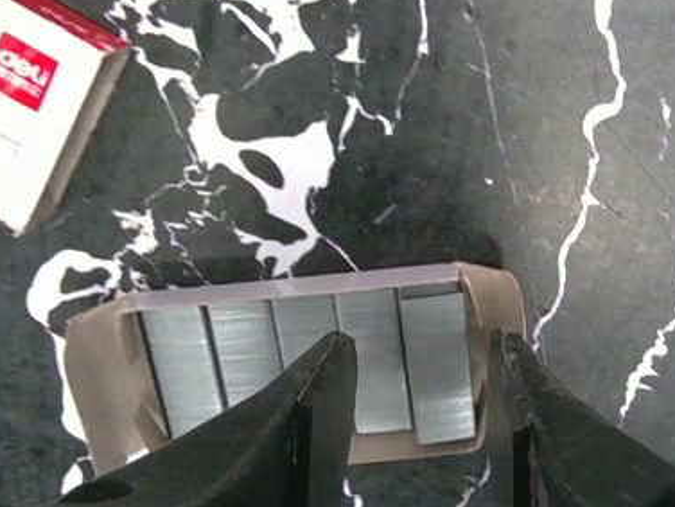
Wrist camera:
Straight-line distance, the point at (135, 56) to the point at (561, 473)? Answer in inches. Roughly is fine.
4
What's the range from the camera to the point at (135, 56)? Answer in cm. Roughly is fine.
15
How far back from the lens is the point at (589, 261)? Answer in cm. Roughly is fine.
16
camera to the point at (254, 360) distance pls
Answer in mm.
167
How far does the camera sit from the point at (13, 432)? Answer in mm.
186
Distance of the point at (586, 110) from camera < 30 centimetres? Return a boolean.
true
